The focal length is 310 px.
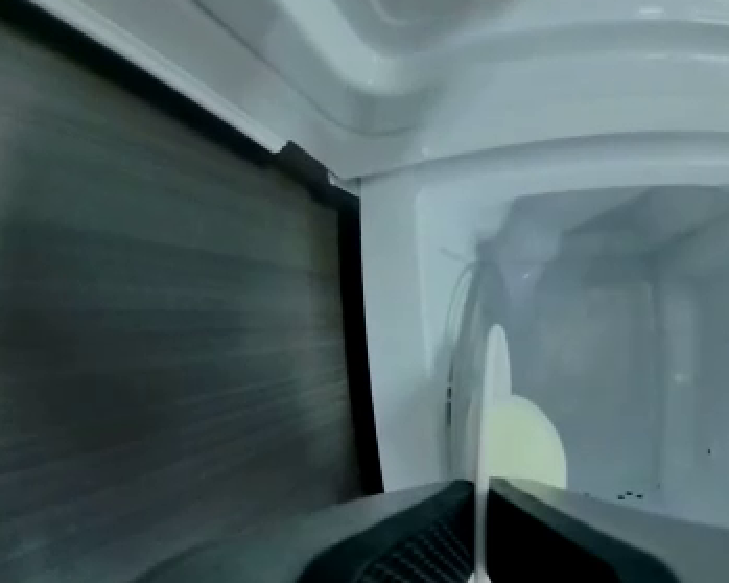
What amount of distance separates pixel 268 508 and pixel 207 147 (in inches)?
4.76

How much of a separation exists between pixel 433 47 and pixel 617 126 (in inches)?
2.63

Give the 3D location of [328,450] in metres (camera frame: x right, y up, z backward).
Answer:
(-0.018, -0.067, -0.131)

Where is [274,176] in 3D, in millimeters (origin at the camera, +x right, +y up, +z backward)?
(-35, 43, -124)

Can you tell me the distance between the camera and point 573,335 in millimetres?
296

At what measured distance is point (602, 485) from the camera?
0.810 feet

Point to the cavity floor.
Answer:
[483,278]

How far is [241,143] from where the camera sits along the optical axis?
0.11 m

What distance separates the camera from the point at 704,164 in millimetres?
73

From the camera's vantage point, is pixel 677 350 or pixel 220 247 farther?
pixel 677 350

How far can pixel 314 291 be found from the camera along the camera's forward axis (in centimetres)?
13.8

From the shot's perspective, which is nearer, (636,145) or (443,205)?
(636,145)

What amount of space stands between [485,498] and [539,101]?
0.429 ft

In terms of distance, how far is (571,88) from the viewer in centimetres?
7.4

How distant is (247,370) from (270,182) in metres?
0.07

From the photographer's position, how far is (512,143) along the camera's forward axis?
4.00 inches

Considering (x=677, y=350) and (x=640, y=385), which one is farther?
(x=640, y=385)

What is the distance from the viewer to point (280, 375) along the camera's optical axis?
0.388ft
